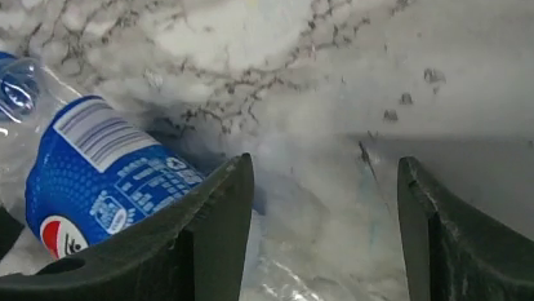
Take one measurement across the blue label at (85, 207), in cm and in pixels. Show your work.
Actual span ≈ 5.1 cm
Opposite edges: (52, 252), (141, 132)
Span in the image = sqrt((141 - 52)^2 + (252 - 132)^2) = 149 px
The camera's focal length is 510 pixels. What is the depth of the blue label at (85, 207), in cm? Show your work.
Depth = focal length * actual span / span in the image = 510 * 5.1 / 149 = 17.5 cm
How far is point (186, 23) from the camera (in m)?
0.187
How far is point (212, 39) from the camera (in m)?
0.182
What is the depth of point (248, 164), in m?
0.144
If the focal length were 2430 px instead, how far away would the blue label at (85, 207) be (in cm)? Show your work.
Depth = focal length * actual span / span in the image = 2430 * 5.1 / 149 = 83.2 cm
